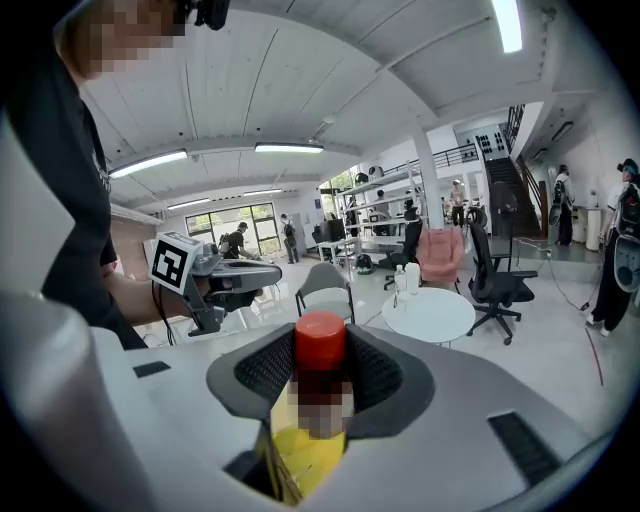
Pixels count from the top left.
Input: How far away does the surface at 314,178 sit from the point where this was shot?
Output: 469.2 cm
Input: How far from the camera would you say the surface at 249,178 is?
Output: 385.8 cm
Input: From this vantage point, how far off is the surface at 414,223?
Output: 183.4 cm
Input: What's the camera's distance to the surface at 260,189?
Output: 456.2 cm
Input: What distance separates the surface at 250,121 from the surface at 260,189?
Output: 303.4 cm
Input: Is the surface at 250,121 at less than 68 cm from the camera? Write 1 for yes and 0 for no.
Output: 0
